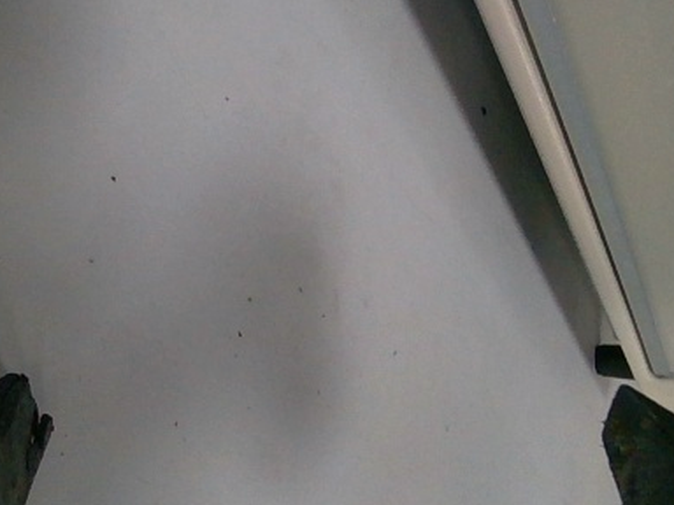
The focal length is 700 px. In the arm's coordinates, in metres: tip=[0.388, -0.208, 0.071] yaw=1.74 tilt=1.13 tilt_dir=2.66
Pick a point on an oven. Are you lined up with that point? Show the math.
Oven: at (599, 109)
Spot straight below the gripper: (157, 413)
Error right in the image ≈ 0.107 m
Error up in the image ≈ 0.089 m
Image right, in the arm's axes = (cos(yaw), sin(yaw)) = (cos(1.74), sin(1.74)) = (-0.168, 0.986)
Image up, in the arm's axes = (-sin(yaw), cos(yaw)) = (-0.986, -0.168)
Move = error right · image right + error up · image up = 0.107 · (-0.168, 0.986) + 0.089 · (-0.986, -0.168) = (-0.106, 0.091) m
Target = tip + move = (0.388, -0.208) + (-0.106, 0.091) = (0.282, -0.117) m
Length of the move = √((-0.106)² + 0.091²) = 0.140 m
Lined up (within 0.02 m)? 0.140 ≥ 0.02, so no
